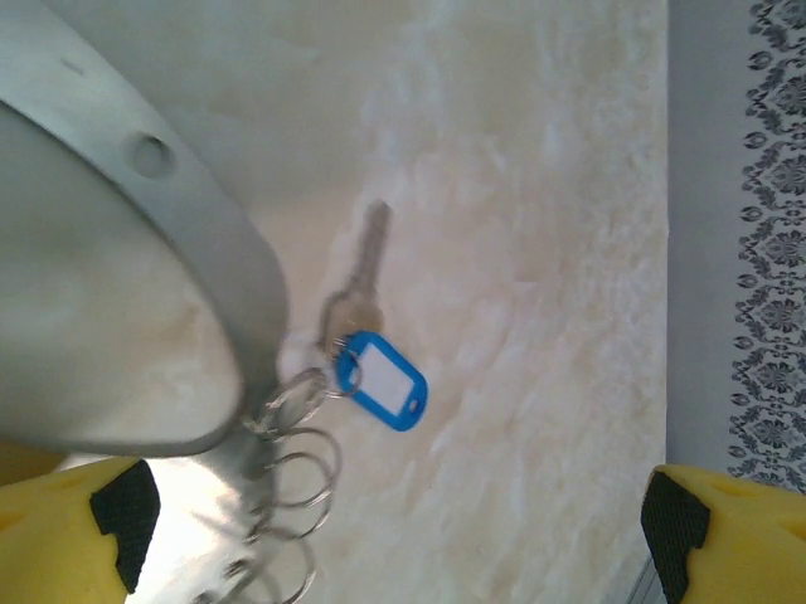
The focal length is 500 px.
What's the distance from my viewpoint to the blue-tag key at (378, 378) in centimeters? Roughly is fine.
Answer:
17 centimeters
Follow the gripper's pointing line: does it get within 1 centimeter of the blue-tag key at (378, 378)? Write 1 for yes and 0 for no.
Answer:
0
